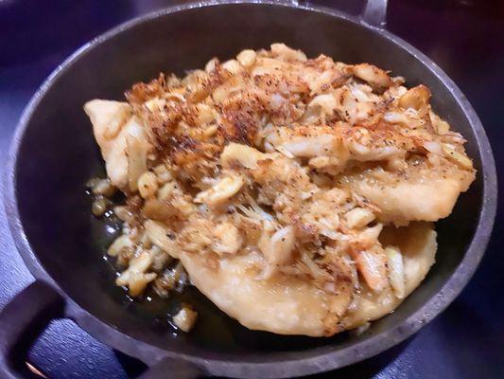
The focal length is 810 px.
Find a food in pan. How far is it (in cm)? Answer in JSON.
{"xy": [280, 189], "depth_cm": 28.1}
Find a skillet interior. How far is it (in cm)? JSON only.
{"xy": [79, 159], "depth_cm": 33.8}
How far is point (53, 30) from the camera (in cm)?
41.7
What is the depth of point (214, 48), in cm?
36.4
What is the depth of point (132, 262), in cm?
31.3
